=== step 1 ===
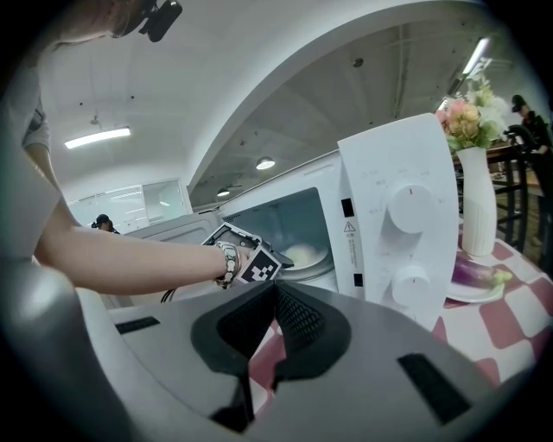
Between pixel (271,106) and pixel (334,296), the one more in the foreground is pixel (334,296).
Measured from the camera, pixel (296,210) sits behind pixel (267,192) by 0.265 m.
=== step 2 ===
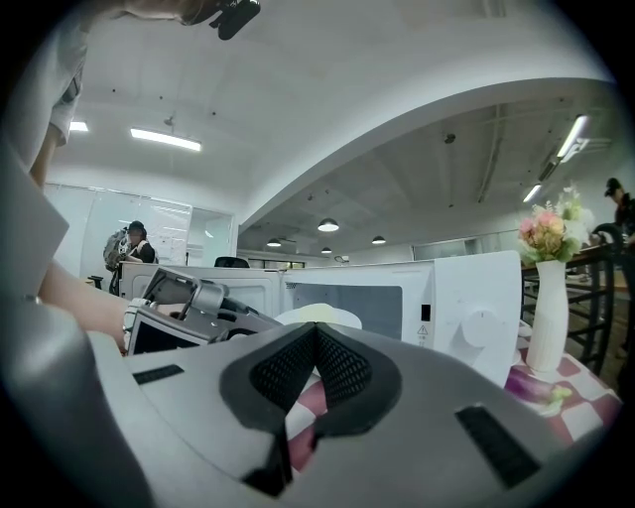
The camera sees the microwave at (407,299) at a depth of 0.182 m.
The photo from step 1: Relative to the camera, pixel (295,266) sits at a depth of 0.302 m.
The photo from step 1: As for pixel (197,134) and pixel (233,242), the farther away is pixel (197,134).
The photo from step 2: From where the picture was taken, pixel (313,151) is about 1.544 m away.
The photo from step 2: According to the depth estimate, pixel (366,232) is 5.415 m from the camera.
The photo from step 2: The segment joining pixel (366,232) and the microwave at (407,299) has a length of 5.546 m.
